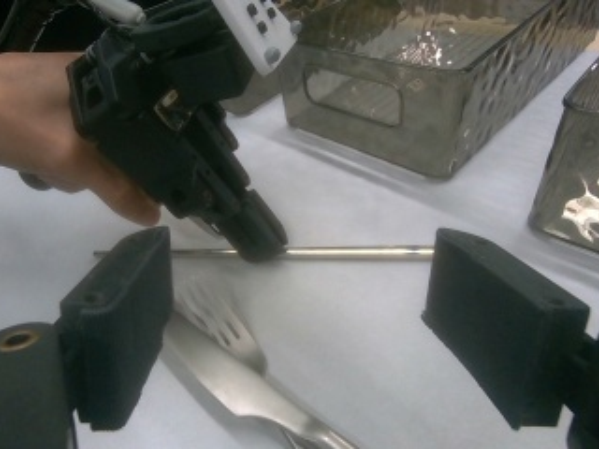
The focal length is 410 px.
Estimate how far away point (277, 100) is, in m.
0.392
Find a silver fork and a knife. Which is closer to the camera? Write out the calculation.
Silver fork: pixel (206, 309), depth ≈ 22.9 cm
Knife: pixel (240, 388), depth ≈ 18.0 cm
Depths: 18.0 < 22.9
Closer to the camera: knife
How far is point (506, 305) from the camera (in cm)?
7.4
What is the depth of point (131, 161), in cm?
17.7
